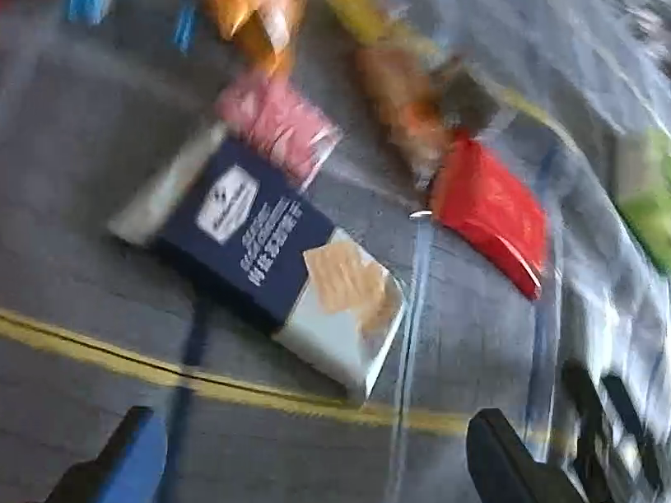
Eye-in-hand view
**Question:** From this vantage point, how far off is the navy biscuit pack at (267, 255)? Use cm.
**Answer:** roughly 19.4 centimetres

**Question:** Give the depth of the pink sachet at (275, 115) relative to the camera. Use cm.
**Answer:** roughly 19.8 centimetres

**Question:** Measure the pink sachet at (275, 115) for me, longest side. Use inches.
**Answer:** roughly 2.0 inches

